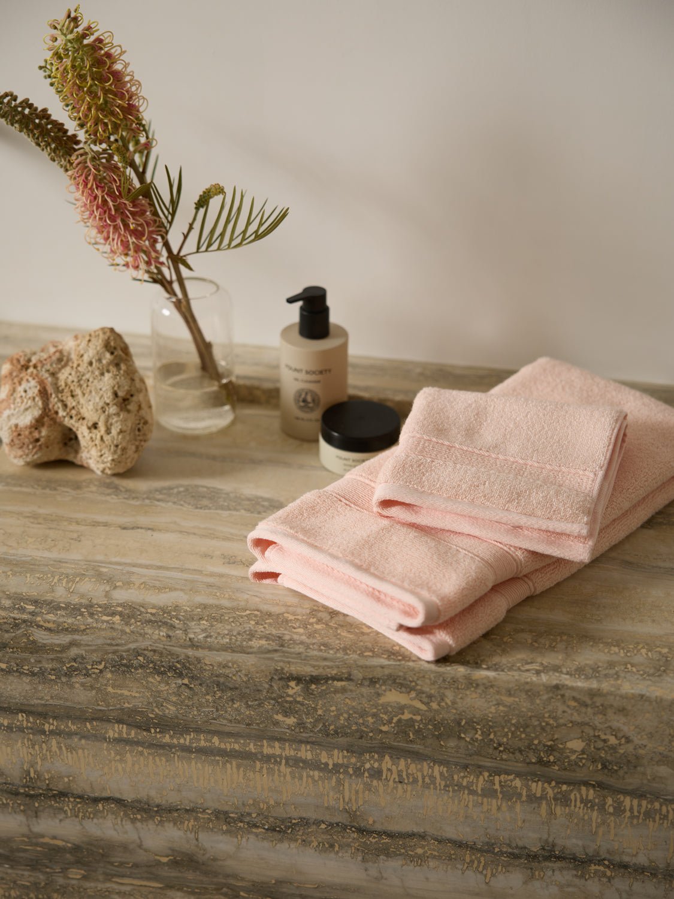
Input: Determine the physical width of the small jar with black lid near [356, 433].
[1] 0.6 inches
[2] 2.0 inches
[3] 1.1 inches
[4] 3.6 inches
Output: [4] 3.6 inches
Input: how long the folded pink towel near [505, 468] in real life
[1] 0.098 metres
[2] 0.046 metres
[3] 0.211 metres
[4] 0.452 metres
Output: [3] 0.211 metres
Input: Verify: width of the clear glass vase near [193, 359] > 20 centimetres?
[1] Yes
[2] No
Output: [2] No
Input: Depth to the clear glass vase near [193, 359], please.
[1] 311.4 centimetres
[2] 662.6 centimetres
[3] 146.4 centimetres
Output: [3] 146.4 centimetres
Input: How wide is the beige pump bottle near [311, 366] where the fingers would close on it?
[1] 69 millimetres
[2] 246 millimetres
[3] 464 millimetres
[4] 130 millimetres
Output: [1] 69 millimetres
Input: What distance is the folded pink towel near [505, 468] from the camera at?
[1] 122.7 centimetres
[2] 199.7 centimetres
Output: [1] 122.7 centimetres
